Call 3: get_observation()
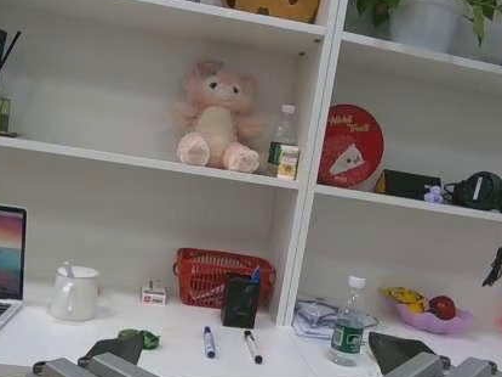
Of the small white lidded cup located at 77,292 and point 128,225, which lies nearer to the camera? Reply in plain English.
When the small white lidded cup located at 77,292 and point 128,225 are compared by distance to the camera, the closer is the small white lidded cup located at 77,292.
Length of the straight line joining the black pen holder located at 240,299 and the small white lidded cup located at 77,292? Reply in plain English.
The distance of the black pen holder located at 240,299 from the small white lidded cup located at 77,292 is about 0.35 metres.
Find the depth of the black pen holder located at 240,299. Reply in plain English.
In this image, the depth of the black pen holder located at 240,299 is roughly 1.05 metres.
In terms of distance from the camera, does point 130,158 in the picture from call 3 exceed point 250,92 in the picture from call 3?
No.
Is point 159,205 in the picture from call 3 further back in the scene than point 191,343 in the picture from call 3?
Yes.
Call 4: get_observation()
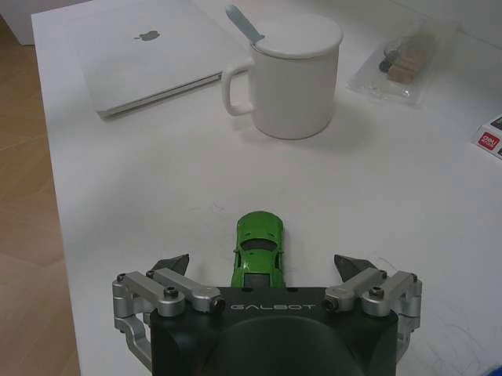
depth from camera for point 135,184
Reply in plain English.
Seen from the camera, point 135,184 lies at a depth of 0.30 metres.
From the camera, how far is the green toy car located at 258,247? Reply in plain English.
The camera sees the green toy car located at 258,247 at a depth of 0.23 metres.
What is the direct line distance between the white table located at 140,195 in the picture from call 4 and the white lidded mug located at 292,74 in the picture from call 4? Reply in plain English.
The vector from the white table located at 140,195 in the picture from call 4 to the white lidded mug located at 292,74 in the picture from call 4 has a length of 0.18 metres.
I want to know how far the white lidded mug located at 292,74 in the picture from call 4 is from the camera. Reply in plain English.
The white lidded mug located at 292,74 in the picture from call 4 sits 0.27 metres from the camera.
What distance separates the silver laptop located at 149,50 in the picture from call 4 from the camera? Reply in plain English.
Seen from the camera, the silver laptop located at 149,50 in the picture from call 4 lies at a depth of 0.45 metres.
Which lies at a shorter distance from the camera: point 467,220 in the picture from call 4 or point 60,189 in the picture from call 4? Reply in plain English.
Of point 467,220 in the picture from call 4 and point 60,189 in the picture from call 4, the lower depth value goes to point 467,220 in the picture from call 4.
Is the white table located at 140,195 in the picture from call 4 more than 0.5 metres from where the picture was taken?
No.
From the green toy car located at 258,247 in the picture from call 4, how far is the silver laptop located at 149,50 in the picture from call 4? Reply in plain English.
The segment joining the green toy car located at 258,247 in the picture from call 4 and the silver laptop located at 149,50 in the picture from call 4 has a length of 0.36 metres.
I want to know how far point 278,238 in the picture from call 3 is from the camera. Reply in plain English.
The distance between the lens and point 278,238 in the picture from call 3 is 1.24 metres.
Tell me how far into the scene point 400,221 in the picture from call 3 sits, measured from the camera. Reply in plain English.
Point 400,221 in the picture from call 3 sits 1.41 metres from the camera.
